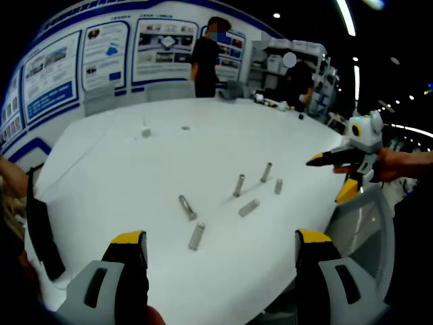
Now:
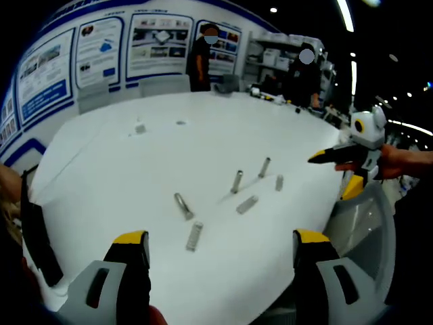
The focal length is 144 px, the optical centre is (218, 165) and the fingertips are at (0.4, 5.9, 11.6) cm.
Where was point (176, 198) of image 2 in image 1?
[181, 199]
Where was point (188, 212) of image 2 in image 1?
[191, 213]
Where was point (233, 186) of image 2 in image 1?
[235, 190]
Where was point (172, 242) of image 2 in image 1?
[174, 242]
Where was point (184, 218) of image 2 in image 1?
[187, 219]
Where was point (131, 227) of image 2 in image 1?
[132, 227]
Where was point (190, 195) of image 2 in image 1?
[193, 197]
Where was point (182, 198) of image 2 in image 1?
[186, 200]
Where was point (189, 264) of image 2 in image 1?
[190, 264]
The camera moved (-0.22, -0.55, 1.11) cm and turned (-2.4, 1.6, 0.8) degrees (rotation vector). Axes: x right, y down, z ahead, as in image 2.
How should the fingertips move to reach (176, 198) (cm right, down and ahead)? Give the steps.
In image 1: (181, 199)
Lens distortion: small
Corrected for the turn = (181, 199) rotated by (2.4, -1.6, -0.8) degrees = (177, 193)
Disparity in y = 193 - 198 = -5 px, too small to triangulate
Depth by eye ≈ 26.9 cm
Right of the camera ≈ -8.2 cm
Down from the camera ≈ 6.3 cm
From the fingertips = (right, down, depth) - fingertips = (-8.2, 6.3, 26.9) - (0.4, 5.9, 11.6) = (-8.6, 0.4, 15.3) cm
If I closed now, would that point be between the fingertips? no
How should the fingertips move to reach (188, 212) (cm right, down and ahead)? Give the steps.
In image 1: (191, 213)
Lens distortion: small
Corrected for the turn = (191, 213) rotated by (2.4, -1.6, -0.8) degrees = (188, 207)
Disparity in y = 207 - 212 = -5 px, too small to triangulate
Depth by eye ≈ 24.6 cm
Right of the camera ≈ -5.5 cm
Down from the camera ≈ 8.4 cm
From the fingertips = (right, down, depth) - fingertips = (-5.5, 8.4, 24.6) - (0.4, 5.9, 11.6) = (-5.9, 2.5, 13.0) cm
If I closed now, would that point be between the fingertips? no
